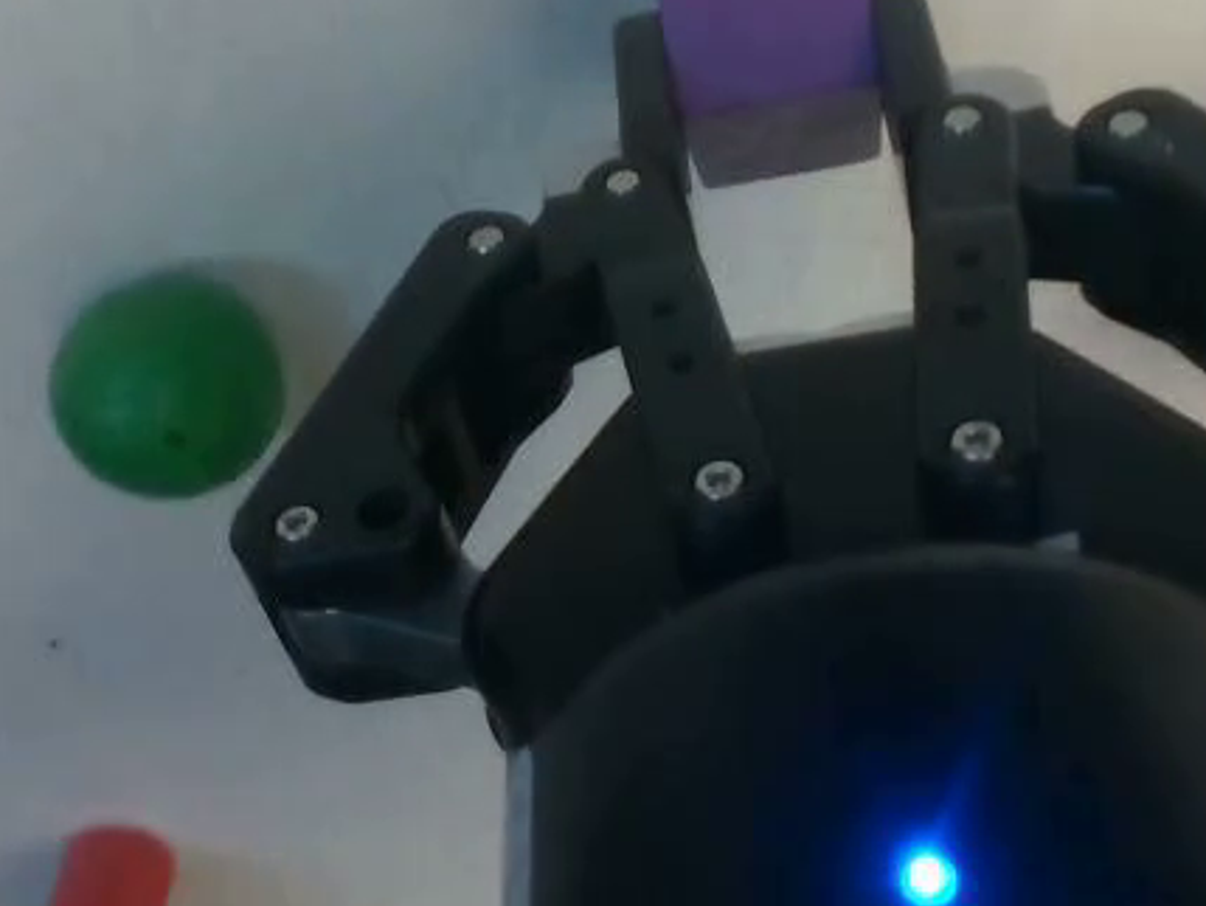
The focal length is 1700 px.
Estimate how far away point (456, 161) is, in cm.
32.4
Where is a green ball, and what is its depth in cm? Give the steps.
Location: (164, 386)
Endpoints: (59, 431), (273, 346)
Size in pixels = sqrt((273 - 59)**2 + (431 - 346)**2) = 230 px
Real size ~ 4.2 cm
Depth = focal length * real size / size in pixels = 1700 * 4.2 / 230 = 31.0 cm
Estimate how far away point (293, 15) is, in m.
0.31
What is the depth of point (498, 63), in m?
0.31
